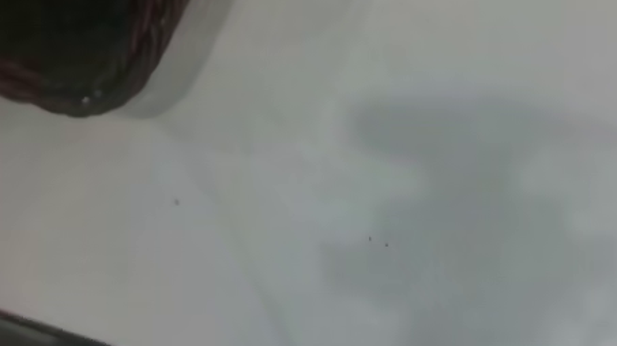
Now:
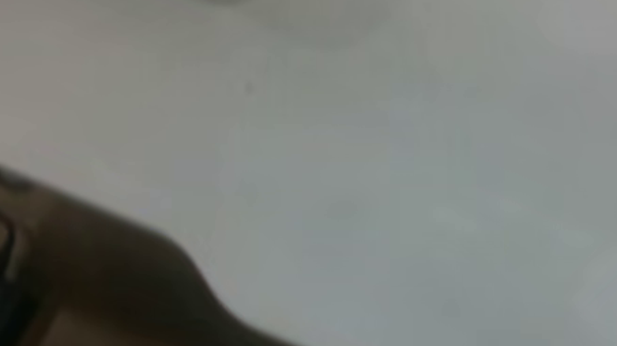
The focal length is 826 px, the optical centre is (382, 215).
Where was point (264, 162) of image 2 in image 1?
[199, 274]
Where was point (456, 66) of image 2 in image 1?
[374, 167]
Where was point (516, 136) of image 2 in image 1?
[430, 234]
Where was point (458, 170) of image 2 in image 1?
[377, 270]
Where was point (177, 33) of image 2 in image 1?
[101, 151]
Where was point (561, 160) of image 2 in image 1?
[471, 254]
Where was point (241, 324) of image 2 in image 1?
out of view
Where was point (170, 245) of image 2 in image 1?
out of view
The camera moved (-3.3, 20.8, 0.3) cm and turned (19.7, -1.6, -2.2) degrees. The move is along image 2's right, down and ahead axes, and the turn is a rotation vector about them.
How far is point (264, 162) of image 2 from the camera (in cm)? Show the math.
Same point in image 1: (199, 274)
Lens distortion: small
Corrected for the turn = (199, 274) rotated by (-19.7, 1.6, 2.2) degrees = (200, 570)
Disparity in y = 570 - 162 = 408 px
Pixels from centre = 570 - 215 = 355 px
Depth = (focal length * move down - pixels from centre * move ahead) / disparity = (826 * 20.8 - 355 * 0.3) / 408 = (17180.8 - 106.5) / 408 = 17074.3 / 408 = 41.8 cm
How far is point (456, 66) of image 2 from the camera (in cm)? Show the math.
Same point in image 1: (374, 167)
Lens distortion: small
Corrected for the turn = (374, 167) rotated by (-19.7, 1.6, 2.2) degrees = (394, 458)
Disparity in y = 458 - 66 = 392 px
Pixels from centre = 458 - 215 = 243 px
Depth = (focal length * move down - pixels from centre * move ahead) / disparity = (826 * 20.8 - 243 * 0.3) / 392 = (17180.8 - 72.9) / 392 = 17107.9 / 392 = 43.6 cm
